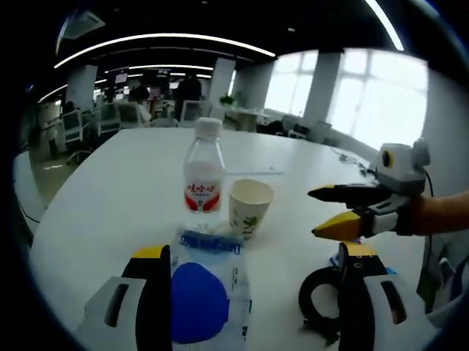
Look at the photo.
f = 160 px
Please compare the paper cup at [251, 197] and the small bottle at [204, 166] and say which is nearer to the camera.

small bottle

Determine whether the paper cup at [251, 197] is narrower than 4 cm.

no

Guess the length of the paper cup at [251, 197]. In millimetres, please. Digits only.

93

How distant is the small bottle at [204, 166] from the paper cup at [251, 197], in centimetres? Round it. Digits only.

11

